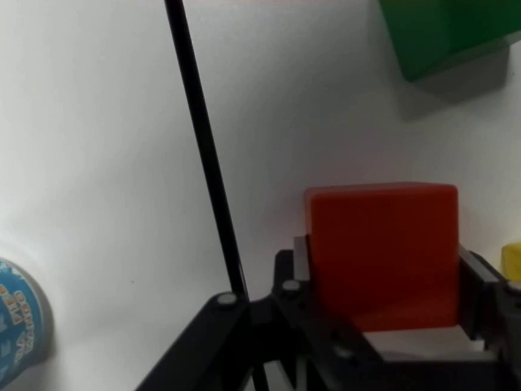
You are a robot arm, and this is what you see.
After a quarter turn clockwise of the image, which of the red block near [381, 227] or the green block near [445, 30] lies closer to the left edge?
Answer:
the red block
Trimming one side off the image so that the red block near [381, 227] is cut out, which side goes, the right or left?
Answer:
right
